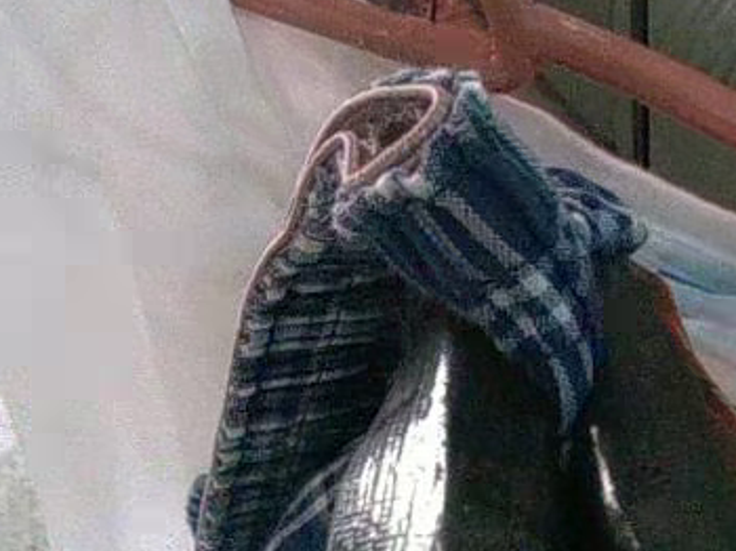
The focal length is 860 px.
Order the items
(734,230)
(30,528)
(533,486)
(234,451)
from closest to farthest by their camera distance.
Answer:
1. (533,486)
2. (234,451)
3. (734,230)
4. (30,528)

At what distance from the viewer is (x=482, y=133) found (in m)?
0.065

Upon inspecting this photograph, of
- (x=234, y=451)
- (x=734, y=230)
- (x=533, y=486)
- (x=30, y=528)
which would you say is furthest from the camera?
(x=30, y=528)

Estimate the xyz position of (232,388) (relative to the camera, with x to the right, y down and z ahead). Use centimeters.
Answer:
(-1.6, 1.3, 10.5)

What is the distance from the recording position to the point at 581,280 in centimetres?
6.6

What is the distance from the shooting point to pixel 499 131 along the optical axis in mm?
66

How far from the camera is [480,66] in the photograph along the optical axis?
14.8 cm

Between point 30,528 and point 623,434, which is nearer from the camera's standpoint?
point 623,434

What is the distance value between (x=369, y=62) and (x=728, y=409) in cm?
11.3

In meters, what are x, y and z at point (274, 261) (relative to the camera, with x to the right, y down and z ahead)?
(-0.010, -0.002, 0.094)

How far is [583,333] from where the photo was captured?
0.064 meters

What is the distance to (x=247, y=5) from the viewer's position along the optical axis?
16.0 centimetres

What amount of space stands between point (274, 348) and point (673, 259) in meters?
0.084

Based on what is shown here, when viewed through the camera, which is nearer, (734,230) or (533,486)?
(533,486)

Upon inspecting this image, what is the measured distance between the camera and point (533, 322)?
6.3cm

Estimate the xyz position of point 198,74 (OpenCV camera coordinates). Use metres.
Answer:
(-0.032, -0.039, 0.169)

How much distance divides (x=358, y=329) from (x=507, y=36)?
77mm

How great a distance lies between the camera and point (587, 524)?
6.0 centimetres

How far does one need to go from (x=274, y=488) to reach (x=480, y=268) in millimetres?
56

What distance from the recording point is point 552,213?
2.56 inches

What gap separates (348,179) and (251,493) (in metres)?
0.050

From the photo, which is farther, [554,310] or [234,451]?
[234,451]
